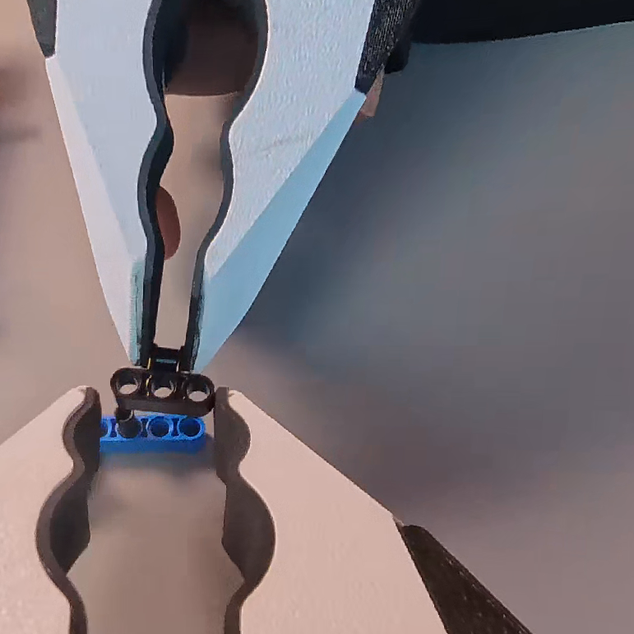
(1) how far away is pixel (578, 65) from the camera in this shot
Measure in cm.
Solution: Estimated at 26.2 centimeters.
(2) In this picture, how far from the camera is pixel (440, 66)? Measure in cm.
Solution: Looks like 25.9 centimeters.
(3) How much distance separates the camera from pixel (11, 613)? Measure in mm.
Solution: Roughly 68 millimeters from the viewpoint.
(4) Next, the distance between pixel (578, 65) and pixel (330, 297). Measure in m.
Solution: My estimate is 0.121 meters.
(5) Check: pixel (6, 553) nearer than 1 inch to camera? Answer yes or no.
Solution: No
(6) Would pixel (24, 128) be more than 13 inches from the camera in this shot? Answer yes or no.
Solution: No
